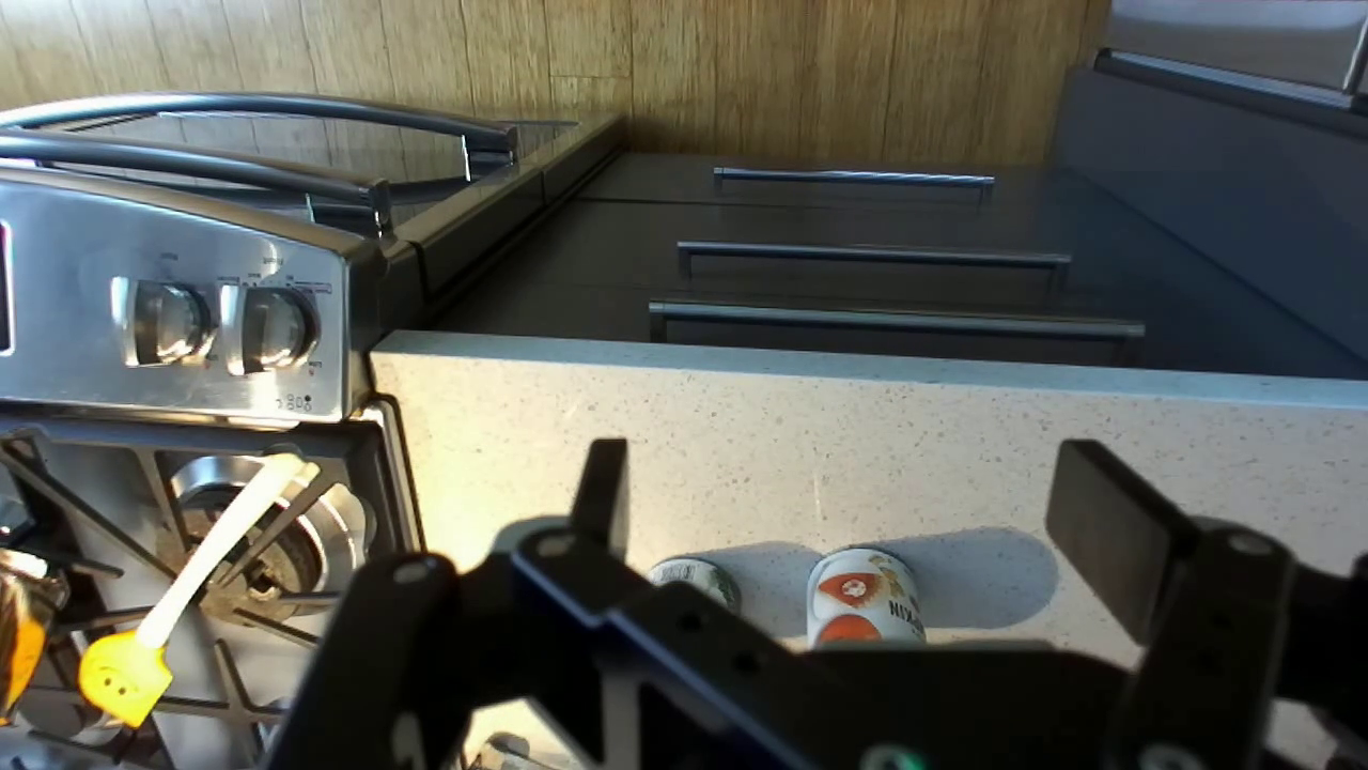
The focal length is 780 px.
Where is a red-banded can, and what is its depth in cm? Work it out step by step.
Position in the image: (861, 586)
Edge pixels: (807, 599), (917, 593)
Apparent size = √((917 − 807)² + (599 − 593)²) = 110 px
Physical size ≈ 6.9 cm
Distance = focal length × physical size / apparent size = 780 × 6.9 / 110 = 48.9 cm
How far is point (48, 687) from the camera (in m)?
0.633
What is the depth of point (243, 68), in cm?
131.5
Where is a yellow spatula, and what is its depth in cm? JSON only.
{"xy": [125, 675], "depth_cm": 58.4}
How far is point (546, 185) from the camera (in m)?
0.861
